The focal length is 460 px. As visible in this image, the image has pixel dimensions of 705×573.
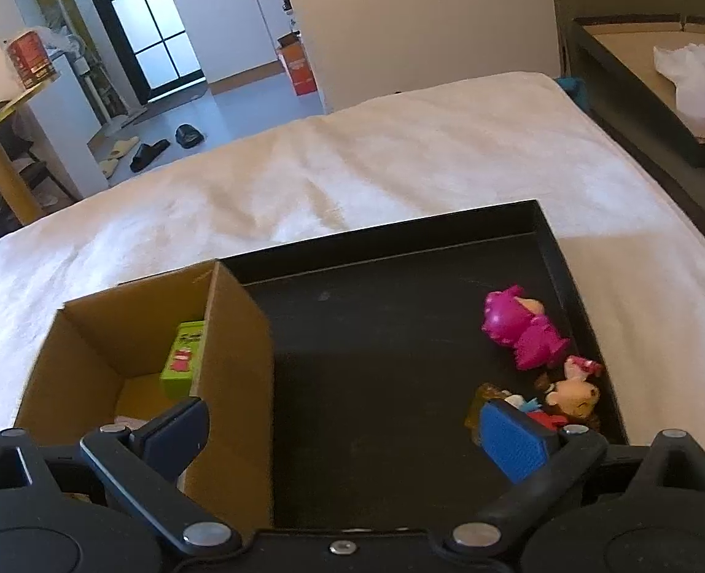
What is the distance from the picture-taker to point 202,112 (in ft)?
7.711

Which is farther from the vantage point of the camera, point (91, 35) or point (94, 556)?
point (91, 35)

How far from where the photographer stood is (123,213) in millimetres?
629

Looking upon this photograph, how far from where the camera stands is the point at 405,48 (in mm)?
1398

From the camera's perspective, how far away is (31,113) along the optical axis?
1327 mm

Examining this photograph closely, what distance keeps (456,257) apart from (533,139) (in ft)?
0.699

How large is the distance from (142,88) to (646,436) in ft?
11.462

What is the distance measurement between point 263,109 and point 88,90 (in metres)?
1.470

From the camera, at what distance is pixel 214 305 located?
25.1 cm

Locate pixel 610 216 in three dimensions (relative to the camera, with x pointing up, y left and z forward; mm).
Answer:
(61, -225, 352)

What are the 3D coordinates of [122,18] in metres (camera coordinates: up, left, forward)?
(1.865, 1.579, 2.489)

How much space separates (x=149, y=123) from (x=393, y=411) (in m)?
2.803

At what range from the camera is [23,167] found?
4.413 ft

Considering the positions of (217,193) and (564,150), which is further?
(217,193)

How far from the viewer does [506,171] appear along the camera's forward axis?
1.448ft

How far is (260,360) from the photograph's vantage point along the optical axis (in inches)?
11.15

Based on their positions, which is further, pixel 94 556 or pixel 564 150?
pixel 564 150
